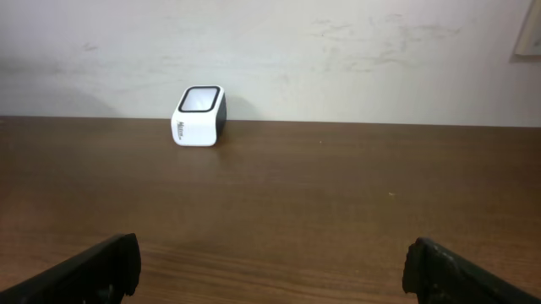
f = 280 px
Give an estimate of the distance between the bench at (x=296, y=194) and the surface at (x=101, y=110). Tell me briefly.
=> The distance from the bench at (x=296, y=194) to the surface at (x=101, y=110) is 0.597 m.
What is the depth value of the surface at (x=194, y=204)? Tell me briefly.
=> The depth of the surface at (x=194, y=204) is 0.391 m.
What's the z-distance of the bench at (x=296, y=194) from the camera? Tell me briefly.
=> The depth of the bench at (x=296, y=194) is 0.399 m.
Looking at this photo, would you say the surface at (x=325, y=104) is nearer to the camera than the surface at (x=101, y=110)? True or false?
=> true
What depth does the camera see the pale wall at (x=296, y=51) at? Tell me briefly.
=> The camera sees the pale wall at (x=296, y=51) at a depth of 0.558 m.
How far does the camera sit from the surface at (x=177, y=263)? Tell me briefly.
=> The surface at (x=177, y=263) lies at roughly 0.302 m from the camera.
